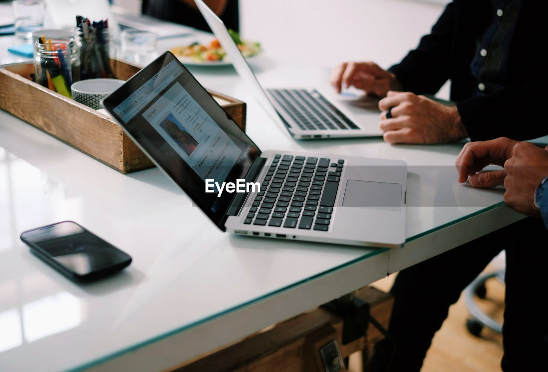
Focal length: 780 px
> Could you check which is nearer to the camera, the silver laptop at 256,170 or the black smartphone at 75,250? Format: JSON
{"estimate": "black smartphone"}
> Judging by the image, how wide do you think the black smartphone at 75,250 is? I need it in cm. Format: JSON
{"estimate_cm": 6}
> ok so the ceramic cup at 94,91 and the plate of food at 214,51, which one is further away from the camera in this shot
Format: JSON
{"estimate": "plate of food"}
> Need depth of the laptop keyboard at 297,193 from the camera. I need it in cm. Format: JSON
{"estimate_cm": 104}
> Compute the norm of the vector from the plate of food at 214,51 to the laptop keyboard at 297,193. I need it in cm. Format: JSON
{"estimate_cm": 76}
> Could you tell me how long the ceramic cup at 94,91 is in the real world? I need it in cm. Format: JSON
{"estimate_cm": 9}
